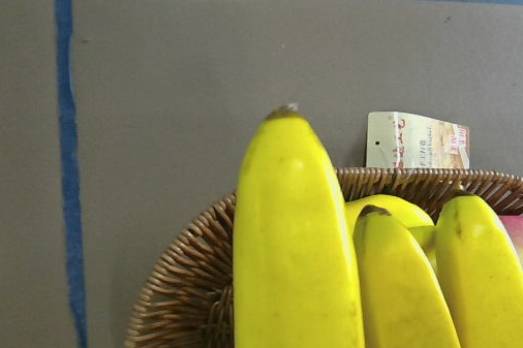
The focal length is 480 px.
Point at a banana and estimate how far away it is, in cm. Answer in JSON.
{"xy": [299, 341], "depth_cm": 12.9}
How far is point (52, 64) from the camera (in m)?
0.28
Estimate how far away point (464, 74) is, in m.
0.32
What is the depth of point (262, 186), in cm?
14.2
